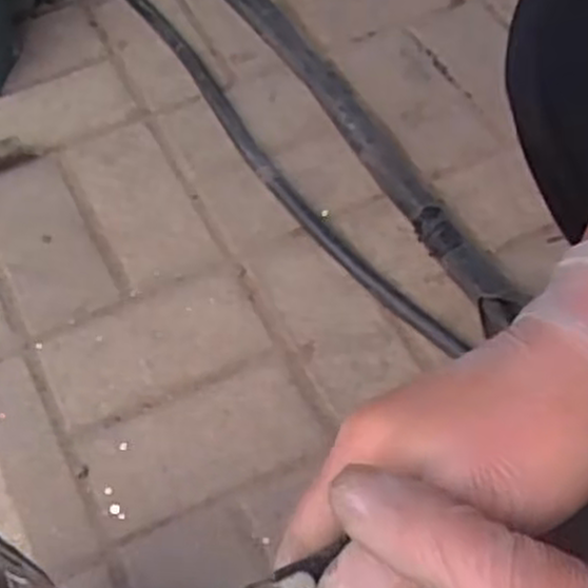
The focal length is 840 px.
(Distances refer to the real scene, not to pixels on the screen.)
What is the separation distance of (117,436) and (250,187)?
0.892 ft

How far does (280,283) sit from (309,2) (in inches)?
13.84

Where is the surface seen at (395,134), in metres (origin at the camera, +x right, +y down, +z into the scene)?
(0.097, -0.156, 0.840)

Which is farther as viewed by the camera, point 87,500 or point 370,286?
point 370,286

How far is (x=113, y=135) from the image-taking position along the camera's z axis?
2.683ft

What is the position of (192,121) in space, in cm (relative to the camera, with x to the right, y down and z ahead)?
(-10.2, -17.0, 83.3)

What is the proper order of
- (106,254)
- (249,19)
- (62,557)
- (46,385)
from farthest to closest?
(249,19), (106,254), (46,385), (62,557)

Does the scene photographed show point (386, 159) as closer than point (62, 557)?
No

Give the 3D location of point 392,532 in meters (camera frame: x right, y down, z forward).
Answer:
(0.026, 0.064, 0.226)

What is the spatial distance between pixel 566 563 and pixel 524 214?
0.60m

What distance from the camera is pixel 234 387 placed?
0.69 meters

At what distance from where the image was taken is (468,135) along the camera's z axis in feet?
2.78

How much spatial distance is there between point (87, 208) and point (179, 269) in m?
0.11

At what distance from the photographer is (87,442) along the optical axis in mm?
658

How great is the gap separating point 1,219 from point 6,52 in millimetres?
190

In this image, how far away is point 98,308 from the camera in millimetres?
729

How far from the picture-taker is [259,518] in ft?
2.06

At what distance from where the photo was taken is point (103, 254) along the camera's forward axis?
757mm

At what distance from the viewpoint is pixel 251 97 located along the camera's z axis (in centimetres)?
85.9

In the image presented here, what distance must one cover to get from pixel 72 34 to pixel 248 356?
43.3 centimetres

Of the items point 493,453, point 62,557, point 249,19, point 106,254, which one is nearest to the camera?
point 493,453

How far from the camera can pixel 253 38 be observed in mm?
890

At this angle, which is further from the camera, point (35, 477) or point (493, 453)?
point (35, 477)
